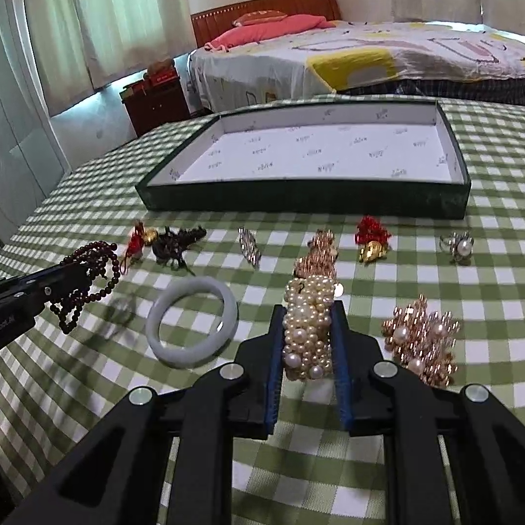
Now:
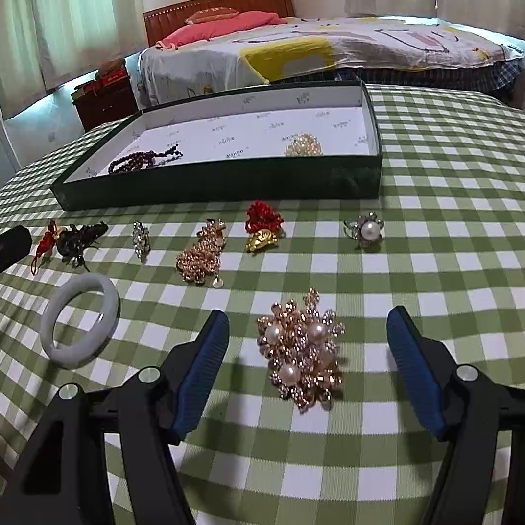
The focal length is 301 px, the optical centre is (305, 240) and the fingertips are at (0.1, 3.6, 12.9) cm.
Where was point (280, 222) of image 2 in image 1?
[387, 237]
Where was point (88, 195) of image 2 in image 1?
[178, 198]
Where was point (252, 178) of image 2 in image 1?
[355, 195]
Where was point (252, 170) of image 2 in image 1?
[356, 188]
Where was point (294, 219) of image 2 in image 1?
[396, 233]
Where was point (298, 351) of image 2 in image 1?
[423, 347]
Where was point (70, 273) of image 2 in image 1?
[170, 275]
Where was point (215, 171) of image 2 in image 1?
[323, 186]
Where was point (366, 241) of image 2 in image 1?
[460, 256]
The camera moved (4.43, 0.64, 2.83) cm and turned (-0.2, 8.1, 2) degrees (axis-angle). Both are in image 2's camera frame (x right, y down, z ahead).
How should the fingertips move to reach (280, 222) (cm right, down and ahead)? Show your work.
In image 1: (387, 237)
Lens distortion: small
Without the rotation = (387, 237) rotated by (0.2, -8.1, -2) degrees = (343, 234)
Disparity in x = 343 - 280 = 63 px
Pixels from centre = 343 - 305 = 38 px
Depth = (focal length × move right - pixels from centre × move ahead) / disparity = (301 × 4.43 - 38 × 2.83) / 63 = (1333.43 - 107.54) / 63 = 1225.89 / 63 = 19.5 cm
Right of the camera = (x - centre x) × depth / focal length = (280 - 305) × 19.5 / 301 = -1.6 cm
Down from the camera = (y - centre y) × depth / focal length = (222 - 240) × 19.5 / 301 = -1.2 cm
From the fingertips = (right, down, depth) - fingertips = (-1.6, -1.2, 19.5) - (0.1, 3.6, 12.9) = (-1.7, -4.8, 6.6) cm
Between the fingers? no
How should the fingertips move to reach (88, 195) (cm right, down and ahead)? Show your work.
In image 1: (178, 198)
Lens distortion: too large to triangulate
Estimated depth ≈ 23.5 cm
Right of the camera ≈ -21.2 cm
Down from the camera ≈ -4.4 cm
From the fingertips = (right, down, depth) - fingertips = (-21.2, -4.4, 23.5) - (0.1, 3.6, 12.9) = (-21.3, -8.0, 10.6) cm
Between the fingers? no
